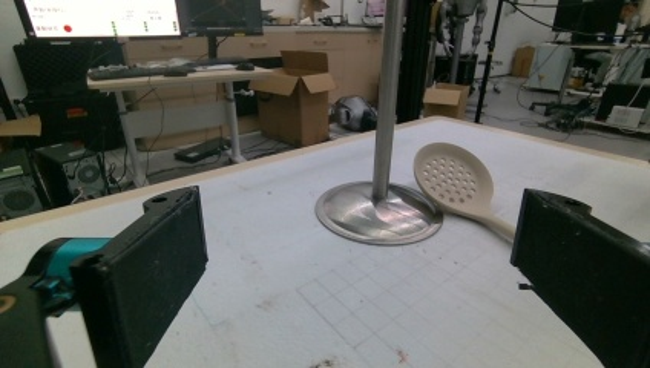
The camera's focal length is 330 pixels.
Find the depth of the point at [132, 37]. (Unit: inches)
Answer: Estimated at 62.8 inches.
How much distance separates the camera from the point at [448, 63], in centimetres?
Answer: 353.3 centimetres or so.
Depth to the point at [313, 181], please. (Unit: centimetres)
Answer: Depth: 47.3 centimetres.
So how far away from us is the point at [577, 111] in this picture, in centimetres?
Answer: The point at [577, 111] sits about 307.6 centimetres away.
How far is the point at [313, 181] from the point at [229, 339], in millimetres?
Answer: Just about 269 millimetres.
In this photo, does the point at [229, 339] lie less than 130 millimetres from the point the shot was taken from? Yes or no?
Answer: No
